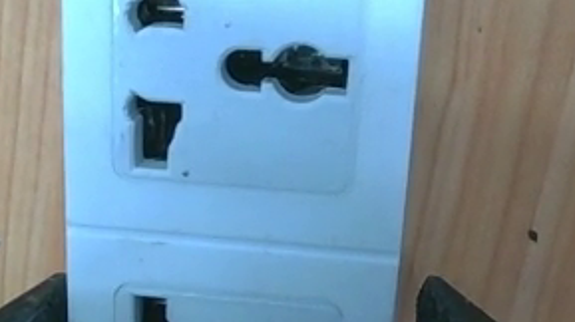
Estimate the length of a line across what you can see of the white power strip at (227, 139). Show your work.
Actual size ≈ 4.8 cm
Edge pixels: (66, 139), (410, 139)
Size in pixels = 410 - 66 = 344 px
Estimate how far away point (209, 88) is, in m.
0.117
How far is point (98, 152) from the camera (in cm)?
12.1
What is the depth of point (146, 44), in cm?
11.6
